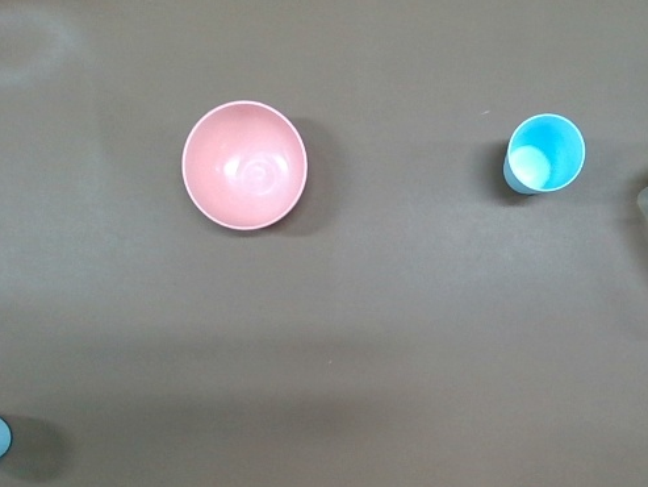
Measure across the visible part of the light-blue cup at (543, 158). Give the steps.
Real span ≈ 8.2 cm
Edge pixels: (537, 115), (549, 192)
Span in the image = √((549 − 537)² + (192 − 115)²) = 78 px
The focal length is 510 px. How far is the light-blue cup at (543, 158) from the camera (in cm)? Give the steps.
Distance = focal length × real span / span in the image = 510 × 8.2 / 78 = 53.6 cm
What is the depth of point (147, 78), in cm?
58.3
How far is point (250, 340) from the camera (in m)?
0.603
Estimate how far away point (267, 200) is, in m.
0.580
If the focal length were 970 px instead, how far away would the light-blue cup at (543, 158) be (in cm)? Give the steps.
Distance = focal length × real span / span in the image = 970 × 8.2 / 78 = 102.0 cm
